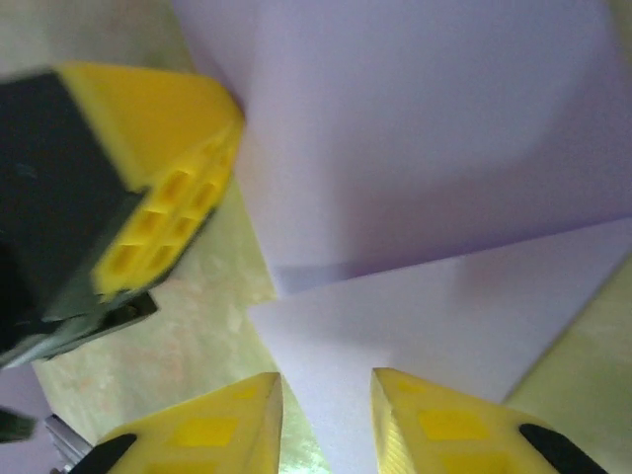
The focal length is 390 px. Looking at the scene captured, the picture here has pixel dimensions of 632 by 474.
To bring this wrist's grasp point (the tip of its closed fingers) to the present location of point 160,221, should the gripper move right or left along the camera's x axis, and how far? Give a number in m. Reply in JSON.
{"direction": "left", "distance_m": 0.045}

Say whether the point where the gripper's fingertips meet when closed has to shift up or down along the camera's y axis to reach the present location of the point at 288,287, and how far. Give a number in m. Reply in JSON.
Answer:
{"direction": "up", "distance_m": 0.020}

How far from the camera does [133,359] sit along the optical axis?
0.797ft

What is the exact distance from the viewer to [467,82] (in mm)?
75

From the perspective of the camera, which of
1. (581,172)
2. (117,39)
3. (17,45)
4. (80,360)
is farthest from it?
(80,360)

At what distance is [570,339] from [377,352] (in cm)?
4.9

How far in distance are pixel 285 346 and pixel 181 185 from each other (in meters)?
0.067

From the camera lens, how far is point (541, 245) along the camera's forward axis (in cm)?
7.5

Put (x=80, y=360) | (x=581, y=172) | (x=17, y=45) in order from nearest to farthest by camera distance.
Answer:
(x=581, y=172) → (x=17, y=45) → (x=80, y=360)

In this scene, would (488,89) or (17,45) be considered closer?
(488,89)

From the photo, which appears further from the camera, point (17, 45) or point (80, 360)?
point (80, 360)

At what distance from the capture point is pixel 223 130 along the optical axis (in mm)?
105

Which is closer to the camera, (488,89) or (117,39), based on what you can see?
(488,89)

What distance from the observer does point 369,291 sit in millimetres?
106

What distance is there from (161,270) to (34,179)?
0.050 m

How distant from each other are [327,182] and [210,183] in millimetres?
38

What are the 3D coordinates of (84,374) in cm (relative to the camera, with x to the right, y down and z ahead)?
(-20.5, 12.0, 33.4)

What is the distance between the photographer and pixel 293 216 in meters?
0.115

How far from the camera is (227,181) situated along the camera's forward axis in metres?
0.128

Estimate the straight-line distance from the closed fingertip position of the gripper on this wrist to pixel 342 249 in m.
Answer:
0.037

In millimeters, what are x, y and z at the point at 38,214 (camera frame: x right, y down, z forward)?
(-63, -5, 86)

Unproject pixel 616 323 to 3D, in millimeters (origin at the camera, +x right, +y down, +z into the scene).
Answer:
(56, 16, 71)

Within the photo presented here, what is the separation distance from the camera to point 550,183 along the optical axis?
0.071 m

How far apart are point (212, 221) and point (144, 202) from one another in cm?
5.1

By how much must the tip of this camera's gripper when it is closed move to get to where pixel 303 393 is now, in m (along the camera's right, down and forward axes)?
(-0.007, 0.020, 0.046)

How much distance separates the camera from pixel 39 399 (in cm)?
54.9

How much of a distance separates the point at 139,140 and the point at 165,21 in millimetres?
62
